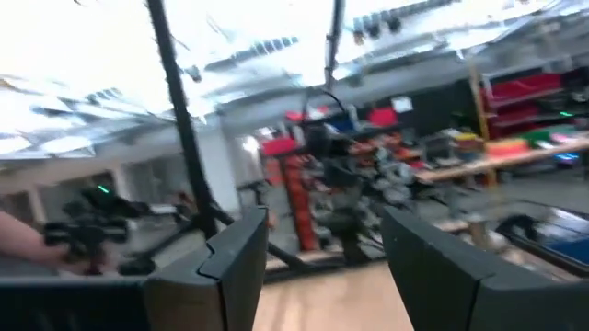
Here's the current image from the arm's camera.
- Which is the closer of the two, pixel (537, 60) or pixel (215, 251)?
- Pixel (215, 251).
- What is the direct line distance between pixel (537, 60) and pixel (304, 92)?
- 3.56 m.
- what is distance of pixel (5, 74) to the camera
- 3.57 m.
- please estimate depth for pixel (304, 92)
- 5.13 m.
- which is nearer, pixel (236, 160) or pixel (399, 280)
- Pixel (399, 280).
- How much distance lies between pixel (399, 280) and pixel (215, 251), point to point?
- 0.06 m.
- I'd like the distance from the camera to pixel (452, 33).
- 4.47 m.
